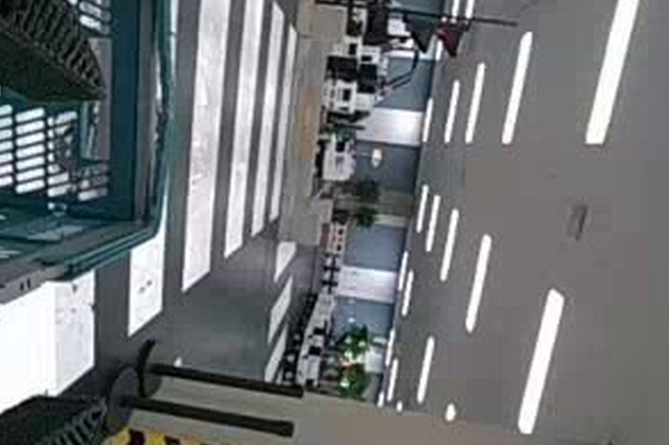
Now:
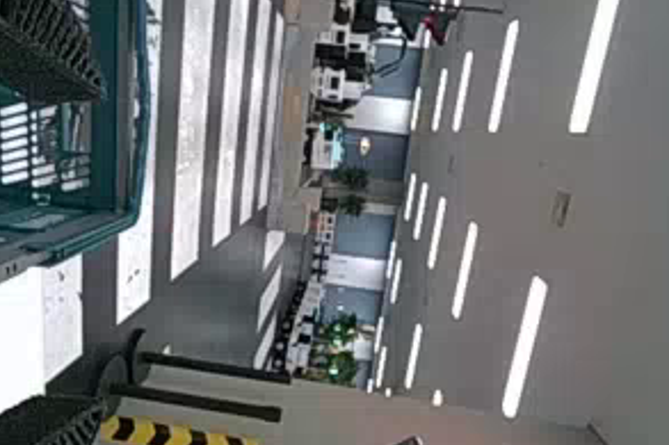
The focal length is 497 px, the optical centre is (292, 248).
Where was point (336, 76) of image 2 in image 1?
[348, 88]
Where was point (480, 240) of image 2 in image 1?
[493, 252]
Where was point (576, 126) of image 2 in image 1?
[593, 137]
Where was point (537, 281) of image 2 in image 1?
[554, 294]
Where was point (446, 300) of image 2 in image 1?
[459, 312]
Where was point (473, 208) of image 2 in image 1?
[486, 220]
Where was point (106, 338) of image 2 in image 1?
[118, 347]
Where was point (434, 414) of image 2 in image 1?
[448, 429]
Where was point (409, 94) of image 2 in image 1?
[421, 106]
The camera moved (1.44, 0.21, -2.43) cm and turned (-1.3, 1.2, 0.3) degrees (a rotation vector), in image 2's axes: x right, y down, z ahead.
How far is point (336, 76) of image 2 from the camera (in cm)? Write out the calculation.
Same point in image 1: (348, 88)
Lens distortion: small
Corrected for the turn = (348, 88) rotated by (1.3, -1.2, -0.3) degrees = (337, 76)
Shift in x = 337 - 336 = 1 px, too small to triangulate
Estimated depth ≈ 875.2 cm
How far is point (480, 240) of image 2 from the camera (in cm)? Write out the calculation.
Same point in image 1: (493, 252)
Lens distortion: small
Corrected for the turn = (493, 252) rotated by (1.3, -1.2, -0.3) degrees = (481, 240)
Shift in x = 481 - 480 = 1 px, too small to triangulate
Estimated depth ≈ 591.9 cm
